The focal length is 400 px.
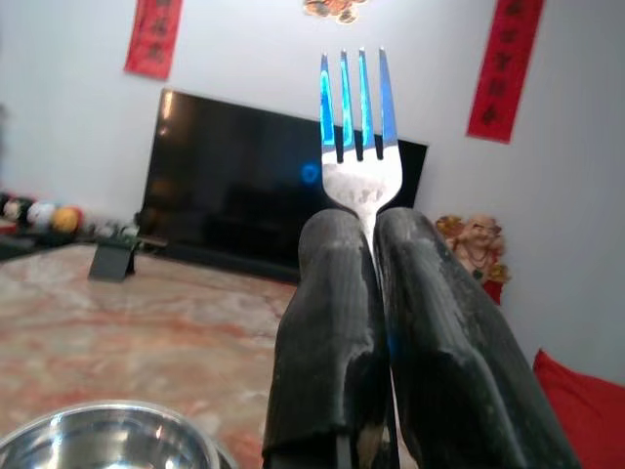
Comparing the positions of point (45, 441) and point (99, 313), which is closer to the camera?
point (45, 441)

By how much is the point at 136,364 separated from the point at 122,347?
0.046 m

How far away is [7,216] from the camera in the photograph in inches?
49.56

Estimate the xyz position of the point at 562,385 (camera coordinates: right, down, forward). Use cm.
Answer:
(53.1, 33.1, 83.4)

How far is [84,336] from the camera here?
463 mm

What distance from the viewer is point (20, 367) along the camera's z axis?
36.2 cm

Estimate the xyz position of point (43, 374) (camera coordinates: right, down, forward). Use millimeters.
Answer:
(-245, 132, 359)

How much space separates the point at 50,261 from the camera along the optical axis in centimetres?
75.2

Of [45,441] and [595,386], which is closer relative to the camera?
[45,441]

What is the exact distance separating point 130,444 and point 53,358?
0.182 meters

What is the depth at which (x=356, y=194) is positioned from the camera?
11.2 cm

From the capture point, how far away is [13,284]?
22.75 inches

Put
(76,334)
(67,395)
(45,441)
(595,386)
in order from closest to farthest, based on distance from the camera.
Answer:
(45,441), (67,395), (76,334), (595,386)

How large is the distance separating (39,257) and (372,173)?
84.6 centimetres

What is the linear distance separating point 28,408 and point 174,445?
109 mm

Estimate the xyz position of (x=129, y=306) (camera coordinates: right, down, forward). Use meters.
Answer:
(-0.286, 0.120, 0.617)

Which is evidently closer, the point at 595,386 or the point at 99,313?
the point at 99,313

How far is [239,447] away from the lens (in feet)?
1.036

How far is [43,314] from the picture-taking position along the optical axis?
19.45 inches

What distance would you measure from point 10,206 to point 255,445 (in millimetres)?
1326

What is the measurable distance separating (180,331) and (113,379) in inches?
6.74

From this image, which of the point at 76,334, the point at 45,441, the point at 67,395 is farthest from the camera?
the point at 76,334

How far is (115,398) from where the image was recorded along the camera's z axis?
34.1 cm
